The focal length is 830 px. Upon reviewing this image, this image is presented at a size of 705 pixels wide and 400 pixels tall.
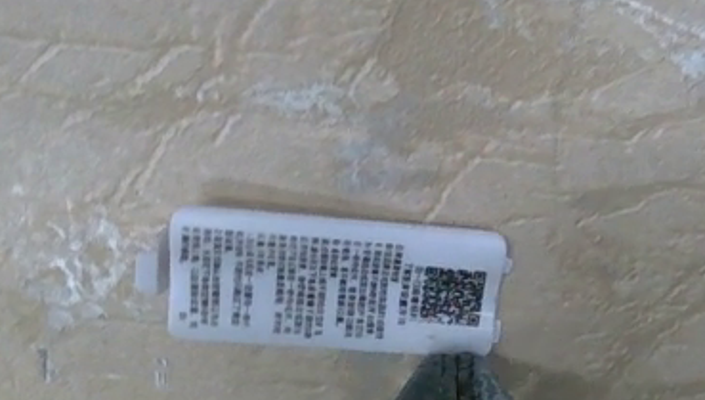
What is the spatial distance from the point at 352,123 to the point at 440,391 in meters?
0.046

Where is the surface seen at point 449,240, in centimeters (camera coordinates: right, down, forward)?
(1.7, 0.7, 14.1)

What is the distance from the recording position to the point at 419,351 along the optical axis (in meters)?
0.148

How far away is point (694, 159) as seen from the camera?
5.21 inches

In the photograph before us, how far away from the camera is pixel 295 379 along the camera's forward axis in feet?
0.507

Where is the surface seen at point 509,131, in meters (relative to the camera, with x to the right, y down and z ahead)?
(0.026, -0.011, 0.135)

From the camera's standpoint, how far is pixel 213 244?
0.147 metres

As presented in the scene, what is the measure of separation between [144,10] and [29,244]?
1.84 inches

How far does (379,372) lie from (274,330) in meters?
0.020

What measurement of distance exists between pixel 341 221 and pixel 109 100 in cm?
4.2

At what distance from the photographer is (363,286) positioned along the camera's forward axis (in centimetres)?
14.5

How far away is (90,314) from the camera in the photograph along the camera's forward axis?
15.5cm

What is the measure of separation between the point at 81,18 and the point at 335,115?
0.140 feet

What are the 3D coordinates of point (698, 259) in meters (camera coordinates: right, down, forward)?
(0.060, 0.010, 0.138)

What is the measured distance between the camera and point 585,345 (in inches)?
5.72

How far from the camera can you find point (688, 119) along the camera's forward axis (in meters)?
0.131

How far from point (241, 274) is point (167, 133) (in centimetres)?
2.7

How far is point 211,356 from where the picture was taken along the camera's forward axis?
6.12 inches
